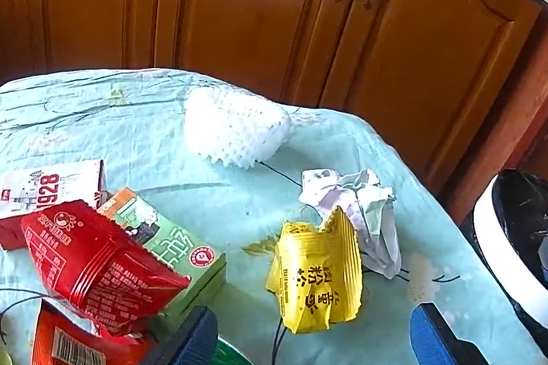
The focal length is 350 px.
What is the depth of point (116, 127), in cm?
27.9
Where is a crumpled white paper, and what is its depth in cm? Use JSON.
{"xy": [362, 210], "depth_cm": 20.6}
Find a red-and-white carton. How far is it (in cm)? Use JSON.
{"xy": [46, 196], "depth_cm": 17.9}
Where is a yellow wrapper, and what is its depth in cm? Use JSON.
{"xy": [317, 280], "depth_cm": 17.1}
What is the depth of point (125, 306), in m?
0.132
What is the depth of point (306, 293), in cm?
16.9
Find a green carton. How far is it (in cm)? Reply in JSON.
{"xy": [176, 252], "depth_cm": 17.6}
